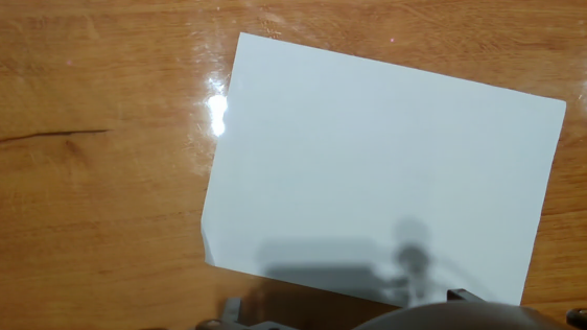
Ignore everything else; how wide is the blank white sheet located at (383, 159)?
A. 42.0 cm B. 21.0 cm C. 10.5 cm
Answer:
B
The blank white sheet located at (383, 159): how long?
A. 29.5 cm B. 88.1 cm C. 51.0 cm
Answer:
A
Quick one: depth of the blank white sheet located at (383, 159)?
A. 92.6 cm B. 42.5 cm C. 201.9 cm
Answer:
B
